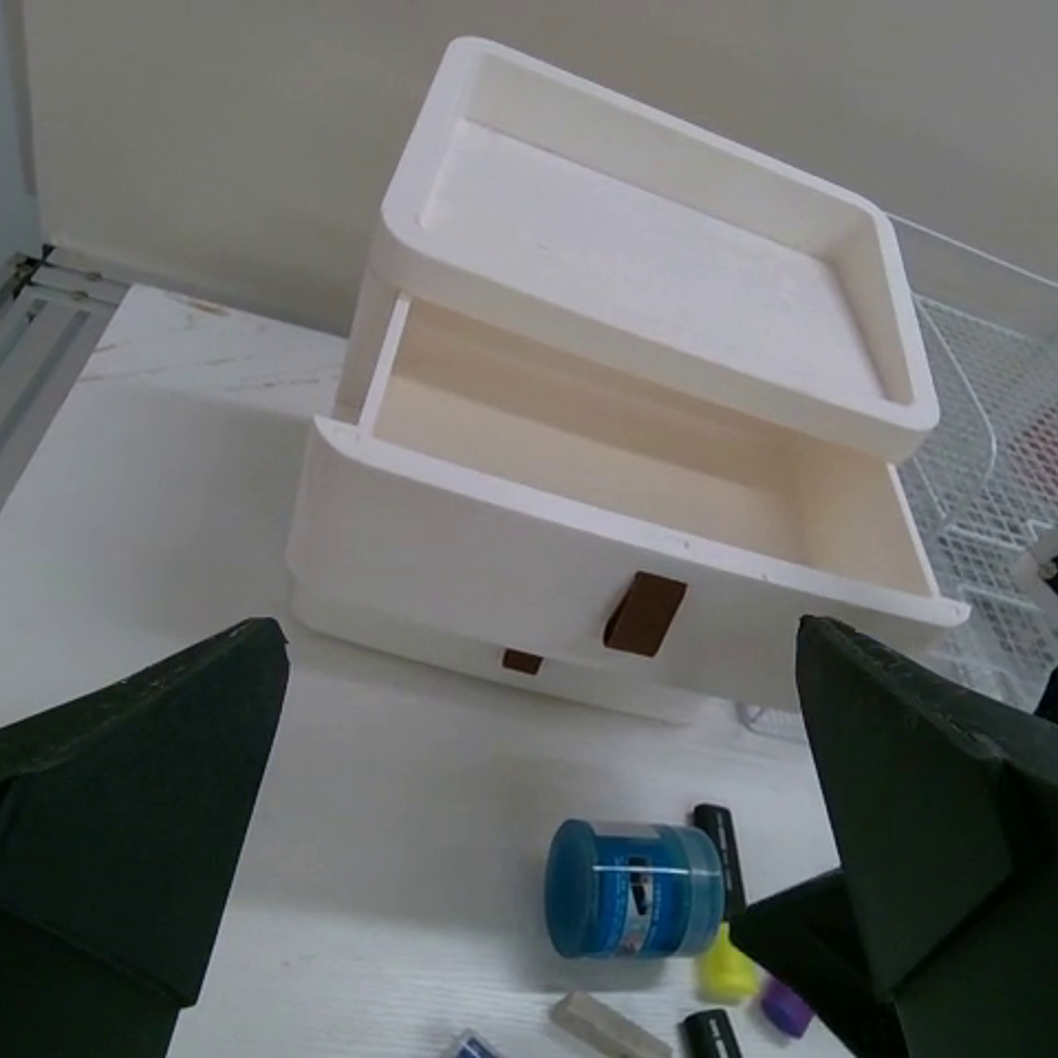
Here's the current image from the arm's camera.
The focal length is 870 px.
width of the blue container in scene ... 0.06 meters
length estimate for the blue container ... 0.09 meters
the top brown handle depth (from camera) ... 0.32 meters
